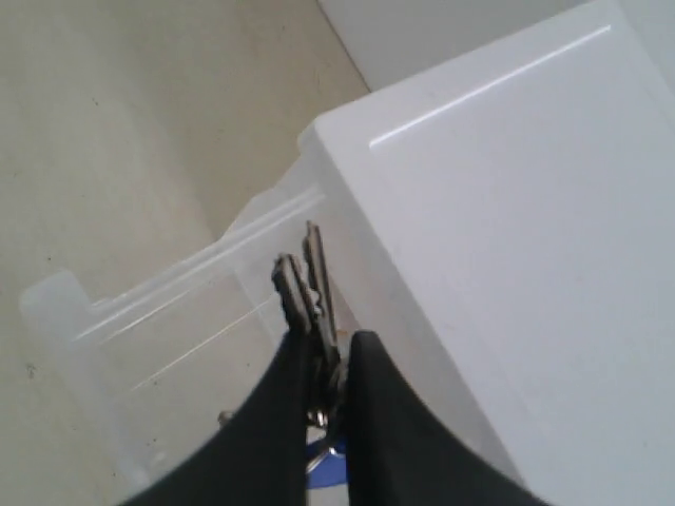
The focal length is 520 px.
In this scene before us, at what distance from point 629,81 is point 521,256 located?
0.516 ft

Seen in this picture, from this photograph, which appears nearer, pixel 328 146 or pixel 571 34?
pixel 328 146

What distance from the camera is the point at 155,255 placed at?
401mm

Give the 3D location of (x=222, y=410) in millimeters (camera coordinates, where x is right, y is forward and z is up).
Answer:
(-84, 383, -131)

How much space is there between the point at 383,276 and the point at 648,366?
0.147m

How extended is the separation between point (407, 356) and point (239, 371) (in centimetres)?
18.3

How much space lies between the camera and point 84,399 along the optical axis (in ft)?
1.151

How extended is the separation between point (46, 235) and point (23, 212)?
0.074 feet

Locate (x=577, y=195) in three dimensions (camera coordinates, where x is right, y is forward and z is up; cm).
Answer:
(12.6, 27.3, 1.9)

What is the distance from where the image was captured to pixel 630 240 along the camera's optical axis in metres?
0.280

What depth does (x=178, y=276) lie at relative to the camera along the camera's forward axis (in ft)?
0.679

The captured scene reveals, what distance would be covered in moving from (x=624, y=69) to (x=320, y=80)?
0.279 meters

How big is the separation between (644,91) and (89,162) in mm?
389

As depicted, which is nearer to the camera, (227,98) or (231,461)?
(231,461)

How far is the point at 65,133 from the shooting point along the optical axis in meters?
0.401

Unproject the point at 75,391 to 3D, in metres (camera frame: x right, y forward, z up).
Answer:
(-0.174, 0.350, -0.106)

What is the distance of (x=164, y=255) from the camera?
0.403m

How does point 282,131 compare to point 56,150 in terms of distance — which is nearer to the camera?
point 56,150

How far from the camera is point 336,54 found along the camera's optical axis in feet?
1.756

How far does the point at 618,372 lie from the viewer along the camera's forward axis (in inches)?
9.80

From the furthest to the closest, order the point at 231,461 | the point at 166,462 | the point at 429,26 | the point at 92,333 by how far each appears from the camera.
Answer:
1. the point at 429,26
2. the point at 166,462
3. the point at 92,333
4. the point at 231,461

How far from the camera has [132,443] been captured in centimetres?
35.4

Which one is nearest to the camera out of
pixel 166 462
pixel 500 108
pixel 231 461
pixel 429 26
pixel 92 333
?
pixel 231 461
